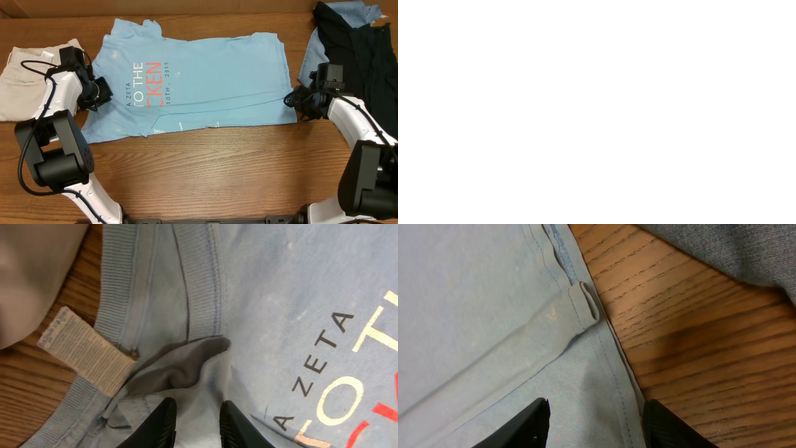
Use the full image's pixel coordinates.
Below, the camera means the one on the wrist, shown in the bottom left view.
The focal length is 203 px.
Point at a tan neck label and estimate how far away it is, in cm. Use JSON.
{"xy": [82, 348], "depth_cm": 10.9}
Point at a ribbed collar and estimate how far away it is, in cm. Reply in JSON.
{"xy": [202, 292], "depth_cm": 10.8}
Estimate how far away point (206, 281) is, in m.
0.106
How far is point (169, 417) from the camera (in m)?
0.078
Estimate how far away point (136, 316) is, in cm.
10.7
